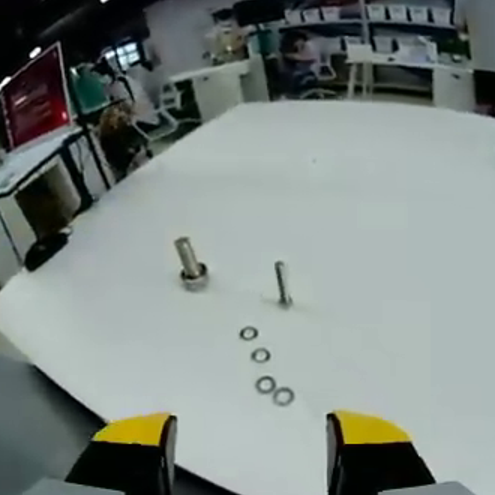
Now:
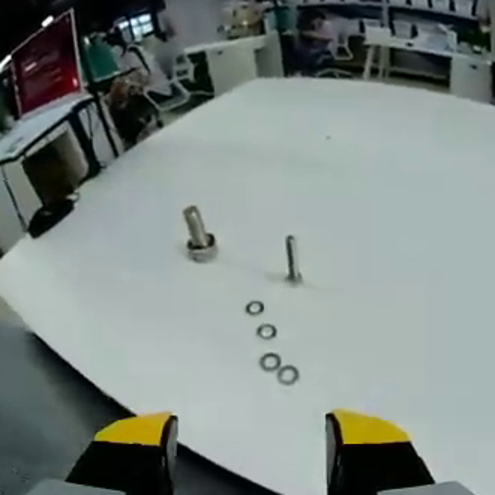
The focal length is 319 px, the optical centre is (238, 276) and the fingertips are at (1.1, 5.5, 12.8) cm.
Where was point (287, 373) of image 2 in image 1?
[283, 395]
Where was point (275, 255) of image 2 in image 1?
[265, 281]
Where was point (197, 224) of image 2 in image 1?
[188, 254]
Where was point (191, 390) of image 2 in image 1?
[189, 414]
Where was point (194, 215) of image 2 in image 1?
[185, 245]
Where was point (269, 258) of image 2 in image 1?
[260, 284]
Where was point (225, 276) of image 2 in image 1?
[218, 304]
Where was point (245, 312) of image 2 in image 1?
[239, 338]
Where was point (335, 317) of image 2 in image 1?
[327, 337]
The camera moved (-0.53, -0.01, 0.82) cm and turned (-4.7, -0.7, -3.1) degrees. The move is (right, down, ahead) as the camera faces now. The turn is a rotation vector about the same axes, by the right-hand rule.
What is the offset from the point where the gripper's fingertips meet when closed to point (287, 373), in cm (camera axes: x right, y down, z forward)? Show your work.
Same point in image 1: (283, 395)
Lens distortion: small
Without the rotation = (283, 395) rotated by (4.7, 0.7, 3.1) degrees = (280, 368)
Parallax in x = 280 - 287 = -7 px, too small to triangulate
Depth by eye: about 26.5 cm
Right of the camera: about 4.3 cm
Down from the camera: about 8.5 cm
From the fingertips = (right, down, depth) - fingertips = (4.3, 8.5, 26.5) - (1.1, 5.5, 12.8) = (3.2, 3.0, 13.7) cm
Between the fingers? no
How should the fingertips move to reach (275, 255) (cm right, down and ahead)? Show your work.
Same point in image 1: (265, 281)
Lens distortion: small
Without the rotation = (265, 281) rotated by (4.7, 0.7, 3.1) degrees = (269, 256)
Parallax in x = 269 - 275 = -6 px, too small to triangulate
Depth by eye: about 36.9 cm
Right of the camera = (x - centre x) * depth / focal length = (275 - 238) * 36.9 / 319 = 4.3 cm
Down from the camera = (y - centre y) * depth / focal length = (255 - 276) * 36.9 / 319 = -2.4 cm
From the fingertips = (right, down, depth) - fingertips = (4.3, -2.4, 36.9) - (1.1, 5.5, 12.8) = (3.2, -7.9, 24.1) cm
Between the fingers? no
